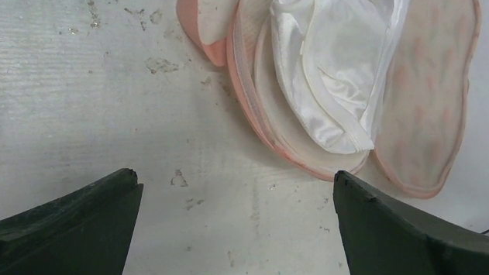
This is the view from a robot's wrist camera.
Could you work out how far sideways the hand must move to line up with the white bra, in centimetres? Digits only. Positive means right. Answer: 7.4
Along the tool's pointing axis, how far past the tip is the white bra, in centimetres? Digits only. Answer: 15.4
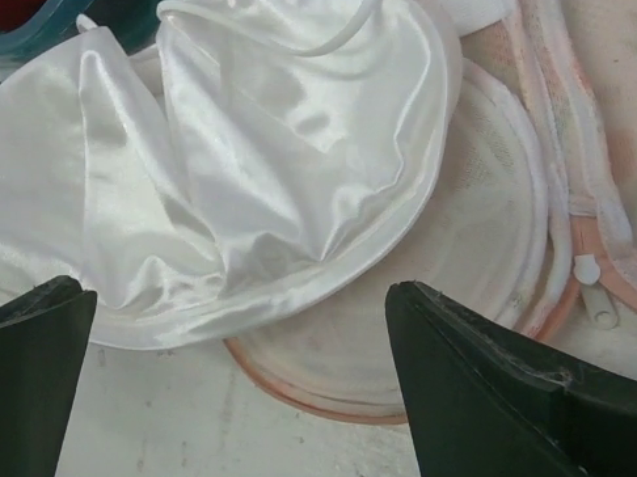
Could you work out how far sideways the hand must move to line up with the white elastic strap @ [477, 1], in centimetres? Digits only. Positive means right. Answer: 9.4
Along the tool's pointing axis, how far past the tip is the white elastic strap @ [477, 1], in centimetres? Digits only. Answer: 12.7
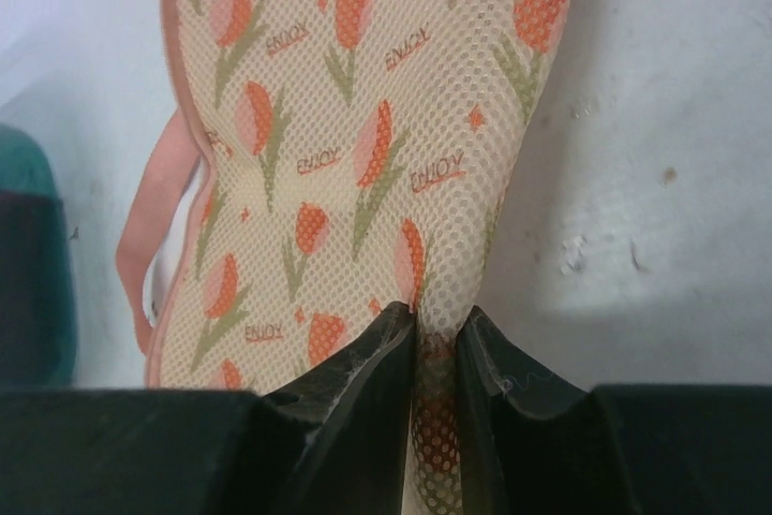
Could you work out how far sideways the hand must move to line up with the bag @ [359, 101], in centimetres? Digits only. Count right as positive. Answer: -2.8
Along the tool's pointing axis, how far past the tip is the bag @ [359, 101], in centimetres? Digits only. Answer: 7.3
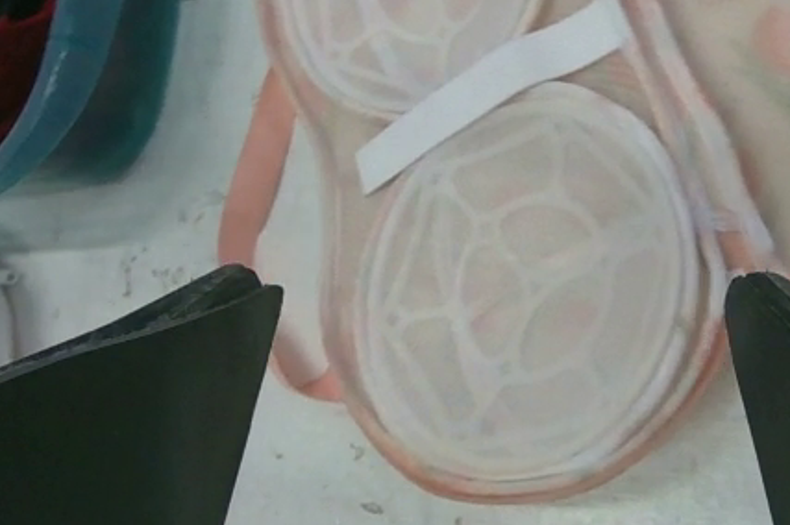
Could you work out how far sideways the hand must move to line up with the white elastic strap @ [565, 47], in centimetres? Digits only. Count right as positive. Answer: 2.4
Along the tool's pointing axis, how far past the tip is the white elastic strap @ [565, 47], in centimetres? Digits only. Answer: 16.4
